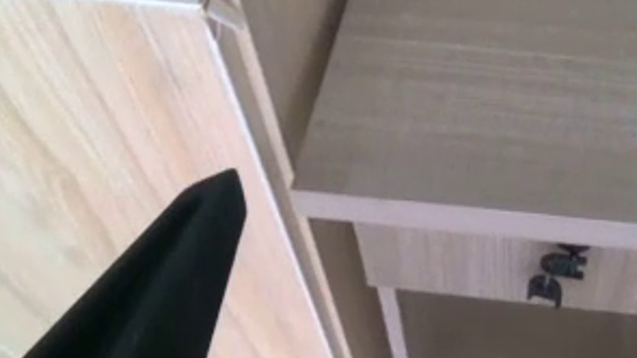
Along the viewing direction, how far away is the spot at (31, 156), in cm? 52.7
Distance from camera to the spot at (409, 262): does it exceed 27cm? Yes
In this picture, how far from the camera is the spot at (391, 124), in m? 0.447
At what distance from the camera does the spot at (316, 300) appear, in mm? 618
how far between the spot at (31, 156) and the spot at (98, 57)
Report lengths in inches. 5.5
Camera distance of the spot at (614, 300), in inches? 19.1
